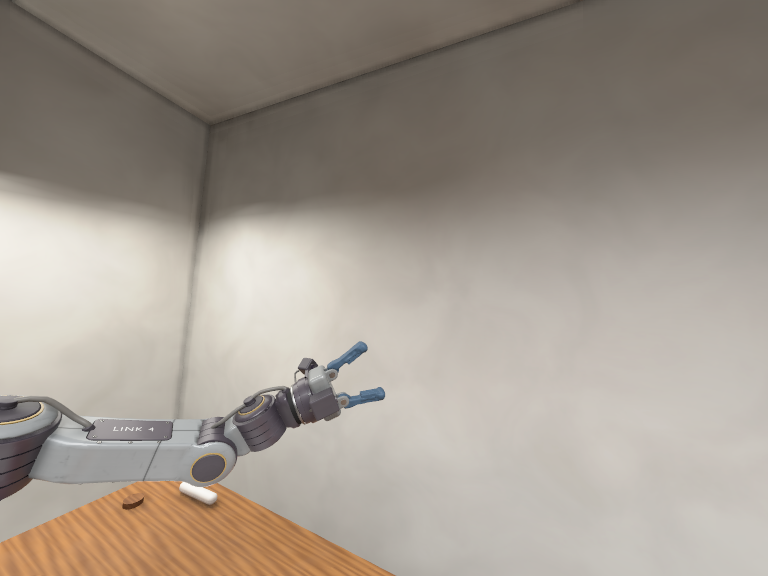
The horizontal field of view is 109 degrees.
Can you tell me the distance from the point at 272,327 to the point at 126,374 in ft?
2.844

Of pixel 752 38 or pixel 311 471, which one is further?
pixel 311 471

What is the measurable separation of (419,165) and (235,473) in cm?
186.5

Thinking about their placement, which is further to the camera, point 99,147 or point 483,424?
point 99,147

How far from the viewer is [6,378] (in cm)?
116.9

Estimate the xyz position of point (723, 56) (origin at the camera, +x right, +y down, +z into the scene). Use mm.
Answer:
(1017, -694, 829)

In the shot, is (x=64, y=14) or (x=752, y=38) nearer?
(x=752, y=38)

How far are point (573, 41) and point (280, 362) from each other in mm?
1836

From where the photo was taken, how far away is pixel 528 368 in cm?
97.4

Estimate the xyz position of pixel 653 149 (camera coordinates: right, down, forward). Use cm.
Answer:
(85.7, -44.1, 87.9)

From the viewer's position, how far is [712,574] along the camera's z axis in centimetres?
74.9

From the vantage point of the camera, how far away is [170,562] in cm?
60.5

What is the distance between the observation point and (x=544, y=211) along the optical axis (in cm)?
99.4

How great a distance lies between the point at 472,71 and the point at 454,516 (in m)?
1.763

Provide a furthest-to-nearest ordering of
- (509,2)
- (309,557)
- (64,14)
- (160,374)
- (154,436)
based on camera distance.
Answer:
(160,374), (64,14), (509,2), (309,557), (154,436)

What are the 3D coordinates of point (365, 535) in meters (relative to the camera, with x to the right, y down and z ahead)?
(-0.079, 1.052, 1.175)

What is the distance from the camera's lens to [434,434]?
1090 millimetres

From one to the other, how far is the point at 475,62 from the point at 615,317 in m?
1.124

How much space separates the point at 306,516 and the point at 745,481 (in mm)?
1554

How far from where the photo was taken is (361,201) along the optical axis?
1327mm

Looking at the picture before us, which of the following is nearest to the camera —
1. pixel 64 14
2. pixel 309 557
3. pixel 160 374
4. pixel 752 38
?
pixel 309 557

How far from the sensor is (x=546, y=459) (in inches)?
36.56

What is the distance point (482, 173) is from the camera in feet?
3.602
